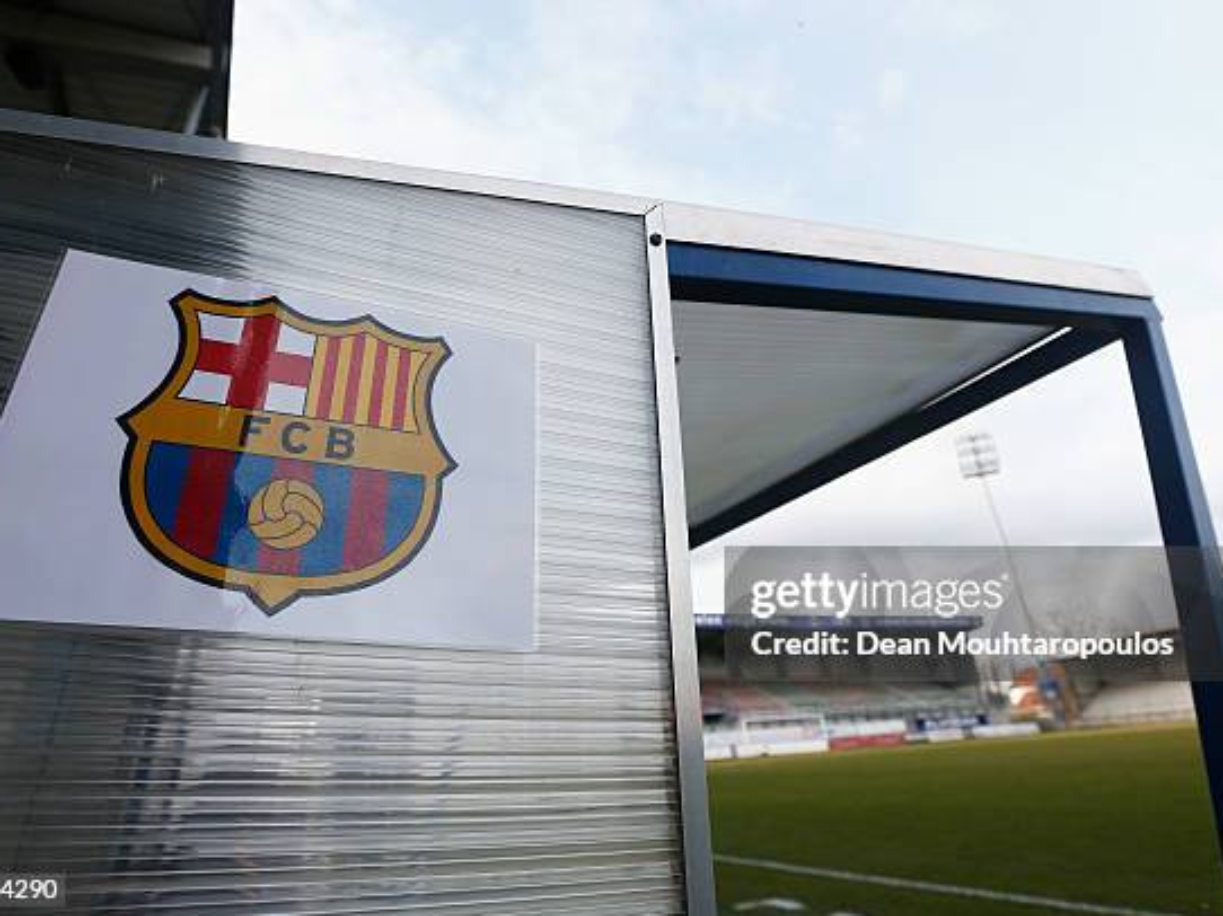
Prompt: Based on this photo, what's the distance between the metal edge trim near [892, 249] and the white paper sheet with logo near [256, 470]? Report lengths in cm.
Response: 67.5 centimeters

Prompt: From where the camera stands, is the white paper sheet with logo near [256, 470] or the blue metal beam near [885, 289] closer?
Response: The closer one is the white paper sheet with logo.

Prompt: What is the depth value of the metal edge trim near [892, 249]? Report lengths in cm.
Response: It's 101.0 centimeters away.

